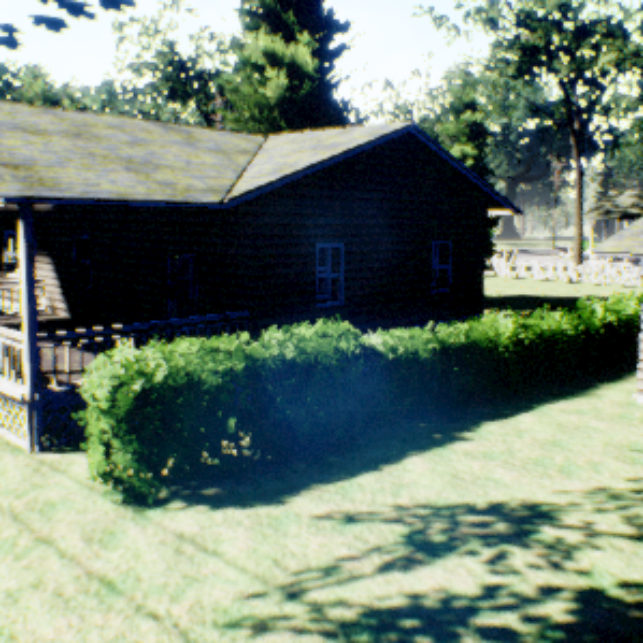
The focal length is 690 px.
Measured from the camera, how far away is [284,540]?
9172 millimetres

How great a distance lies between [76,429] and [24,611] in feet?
18.6

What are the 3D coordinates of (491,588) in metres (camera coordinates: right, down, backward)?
(1.98, 3.08, -8.04)

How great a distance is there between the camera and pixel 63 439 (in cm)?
1279

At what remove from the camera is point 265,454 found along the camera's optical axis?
11.8m

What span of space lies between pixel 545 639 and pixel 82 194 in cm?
965

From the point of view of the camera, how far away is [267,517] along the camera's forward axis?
989cm

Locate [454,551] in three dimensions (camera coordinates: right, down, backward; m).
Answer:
(1.72, 2.94, -8.91)

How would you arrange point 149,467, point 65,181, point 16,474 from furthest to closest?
point 65,181 > point 16,474 > point 149,467

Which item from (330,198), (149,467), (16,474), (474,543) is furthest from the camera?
(330,198)

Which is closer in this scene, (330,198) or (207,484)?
(207,484)

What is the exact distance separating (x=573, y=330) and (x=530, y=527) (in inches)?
366

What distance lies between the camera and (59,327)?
64.1ft

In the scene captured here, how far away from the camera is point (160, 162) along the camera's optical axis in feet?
50.0

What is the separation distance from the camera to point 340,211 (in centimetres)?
1734

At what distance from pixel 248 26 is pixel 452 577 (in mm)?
29285

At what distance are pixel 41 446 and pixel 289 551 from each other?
19.0ft

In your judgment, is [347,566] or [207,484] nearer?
[347,566]

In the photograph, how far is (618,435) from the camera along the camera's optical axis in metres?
13.7

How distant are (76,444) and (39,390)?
1327 millimetres

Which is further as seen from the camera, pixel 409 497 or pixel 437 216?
pixel 437 216

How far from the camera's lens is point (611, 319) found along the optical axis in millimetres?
19902

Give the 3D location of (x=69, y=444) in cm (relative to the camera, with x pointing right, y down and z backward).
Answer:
(-461, 223, -1285)
